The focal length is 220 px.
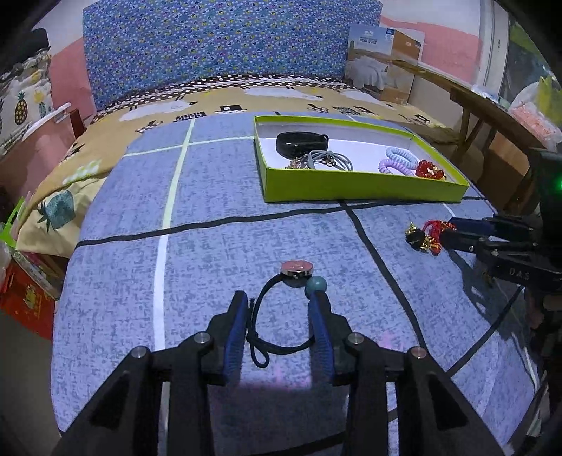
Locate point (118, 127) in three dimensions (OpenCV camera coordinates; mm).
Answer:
(-563, -402, 526)

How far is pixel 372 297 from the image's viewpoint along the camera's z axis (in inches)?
5.17

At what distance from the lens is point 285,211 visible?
0.180 m

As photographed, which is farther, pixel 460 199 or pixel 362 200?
pixel 460 199

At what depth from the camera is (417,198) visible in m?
0.204

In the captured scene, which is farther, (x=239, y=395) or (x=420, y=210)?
(x=420, y=210)

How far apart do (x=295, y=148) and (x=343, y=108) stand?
657 millimetres

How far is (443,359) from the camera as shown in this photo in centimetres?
9.8

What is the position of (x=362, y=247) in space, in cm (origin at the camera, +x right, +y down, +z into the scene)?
(6.6, 0.5, 16.0)

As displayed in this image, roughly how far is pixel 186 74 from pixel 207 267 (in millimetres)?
1341

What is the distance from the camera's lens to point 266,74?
3.495 ft

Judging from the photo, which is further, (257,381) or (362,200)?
(362,200)

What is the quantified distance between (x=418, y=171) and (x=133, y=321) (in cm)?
35.0

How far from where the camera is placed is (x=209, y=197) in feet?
0.613

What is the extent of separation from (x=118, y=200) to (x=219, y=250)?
5.43 inches

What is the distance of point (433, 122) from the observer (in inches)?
33.15

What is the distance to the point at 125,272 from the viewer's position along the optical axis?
0.418 ft

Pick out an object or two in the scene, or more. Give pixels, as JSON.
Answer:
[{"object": "black hair tie", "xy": [281, 326]}]
